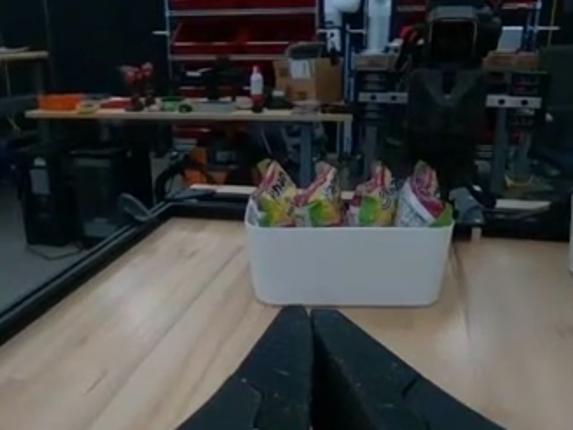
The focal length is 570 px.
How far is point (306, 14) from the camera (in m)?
3.717
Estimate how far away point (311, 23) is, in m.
3.741
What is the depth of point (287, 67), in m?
3.209
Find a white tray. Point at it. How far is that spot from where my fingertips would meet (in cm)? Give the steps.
Where the fingertips would meet: pixel (316, 337), depth ≈ 11.0 cm
White tray: pixel (343, 266), depth ≈ 52.7 cm
Forward = object depth - fingertip depth = 52.7 - 11.0 = 41.7 cm
Right of the fingertips ≈ 6.3 cm
Down from the fingertips ≈ 0.7 cm
Total distance = √(forward² + right² + down²) = √(41.7² + 6.3² + 0.7²) = 42.2 cm
